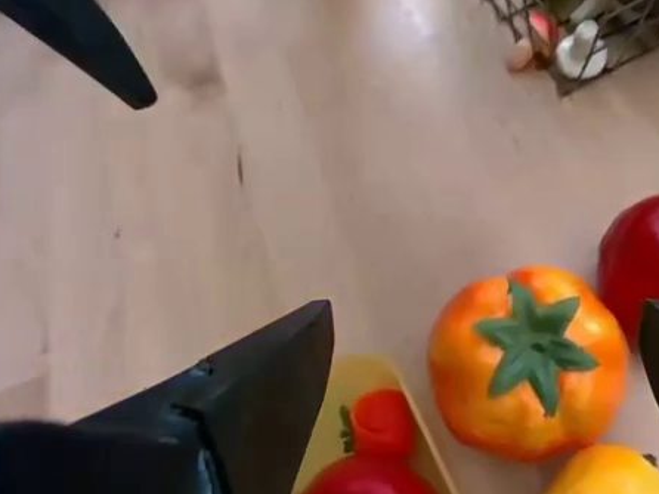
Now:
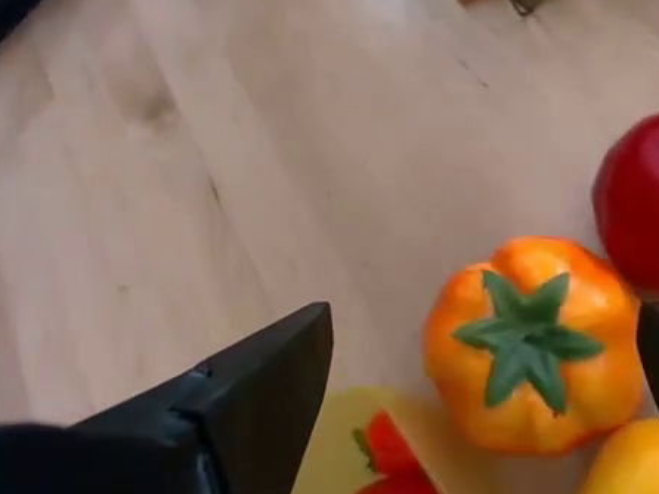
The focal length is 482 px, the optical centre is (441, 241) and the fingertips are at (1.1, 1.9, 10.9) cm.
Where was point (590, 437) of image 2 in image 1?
[566, 445]
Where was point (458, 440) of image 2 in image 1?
[440, 434]
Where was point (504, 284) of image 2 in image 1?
[525, 294]
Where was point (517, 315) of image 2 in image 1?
[531, 323]
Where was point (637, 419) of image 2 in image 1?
[607, 439]
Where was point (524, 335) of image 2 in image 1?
[532, 342]
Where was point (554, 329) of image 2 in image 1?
[560, 341]
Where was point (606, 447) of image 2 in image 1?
[574, 461]
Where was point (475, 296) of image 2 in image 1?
[496, 300]
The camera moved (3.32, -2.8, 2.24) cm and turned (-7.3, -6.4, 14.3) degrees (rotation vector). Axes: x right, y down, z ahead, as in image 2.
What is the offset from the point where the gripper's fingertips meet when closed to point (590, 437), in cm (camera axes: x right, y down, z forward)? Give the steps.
Same point in image 1: (566, 445)
Lens distortion: small
Corrected for the turn = (566, 445) rotated by (7.3, 6.4, -14.3) degrees = (658, 340)
Disparity in y = 340 - 437 = -97 px
Pixels from centre = 340 - 241 = 99 px
Depth = (focal length × move down - pixels from centre × move ahead) / disparity = (482 × (-2.8) - 99 × 2.24) / (-97) = (-1349.6 - 221.76) / (-97) = -1571.36 / (-97) = 16.2 cm
Right of the camera = (x - centre x) × depth / focal length = (590 - 441) × 16.2 / 482 = 5.0 cm
Down from the camera = (y - centre y) × depth / focal length = (437 - 241) × 16.2 / 482 = 6.6 cm
Offset = (right, down, depth) - fingertips = (5.0, 6.6, 16.2) - (1.1, 1.9, 10.9) = (3.9, 4.7, 5.3) cm
Is that point where the fingertips would close? no
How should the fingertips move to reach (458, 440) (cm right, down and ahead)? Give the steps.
Same point in image 1: (440, 434)
Lens distortion: small
Corrected for the turn = (440, 434) rotated by (7.3, 6.4, -14.3) degrees = (531, 356)
Disparity in y = 356 - 440 = -84 px
Pixels from centre = 356 - 241 = 115 px
Depth = (focal length × move down - pixels from centre × move ahead) / disparity = (482 × (-2.8) - 115 × 2.24) / (-84) = (-1349.6 - 257.6) / (-84) = -1607.2 / (-84) = 19.1 cm
Right of the camera = (x - centre x) × depth / focal length = (458 - 441) × 19.1 / 482 = 0.7 cm
Down from the camera = (y - centre y) × depth / focal length = (440 - 241) × 19.1 / 482 = 7.9 cm
Offset = (right, down, depth) - fingertips = (0.7, 7.9, 19.1) - (1.1, 1.9, 10.9) = (-0.4, 6.0, 8.2) cm
Is that point where the fingertips would close? no
